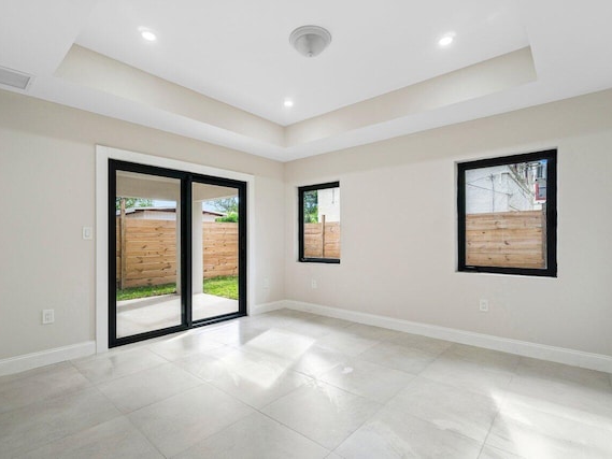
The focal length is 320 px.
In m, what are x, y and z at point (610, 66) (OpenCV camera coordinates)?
(2.29, -1.23, 2.43)

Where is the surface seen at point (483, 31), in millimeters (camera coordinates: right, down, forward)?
(1367, -1525, 2483)

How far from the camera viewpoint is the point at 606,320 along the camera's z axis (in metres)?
2.74

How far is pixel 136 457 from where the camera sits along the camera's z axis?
66.8 inches

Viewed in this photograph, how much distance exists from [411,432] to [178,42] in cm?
328

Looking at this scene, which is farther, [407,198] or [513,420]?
[407,198]

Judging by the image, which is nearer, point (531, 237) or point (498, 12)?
point (498, 12)

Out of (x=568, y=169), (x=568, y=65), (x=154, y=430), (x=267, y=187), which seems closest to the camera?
(x=154, y=430)

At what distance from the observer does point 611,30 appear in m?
2.05

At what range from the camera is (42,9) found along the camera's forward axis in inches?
73.0

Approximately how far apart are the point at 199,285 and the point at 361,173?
10.3ft

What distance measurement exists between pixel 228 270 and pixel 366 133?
292 cm

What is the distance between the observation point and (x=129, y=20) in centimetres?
236

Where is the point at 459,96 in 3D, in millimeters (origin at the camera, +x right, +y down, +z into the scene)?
(1444, -1253, 3027)

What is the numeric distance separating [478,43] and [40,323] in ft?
14.7

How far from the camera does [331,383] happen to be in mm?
2550

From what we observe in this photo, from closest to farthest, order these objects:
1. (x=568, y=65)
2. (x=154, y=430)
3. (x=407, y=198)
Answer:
(x=154, y=430) → (x=568, y=65) → (x=407, y=198)

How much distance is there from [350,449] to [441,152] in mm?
3120

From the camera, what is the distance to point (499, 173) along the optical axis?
345 centimetres

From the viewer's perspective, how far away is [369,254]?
168 inches

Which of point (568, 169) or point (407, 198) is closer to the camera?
point (568, 169)

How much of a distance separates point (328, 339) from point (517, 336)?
1.89 meters

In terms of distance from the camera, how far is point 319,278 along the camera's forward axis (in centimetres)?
483
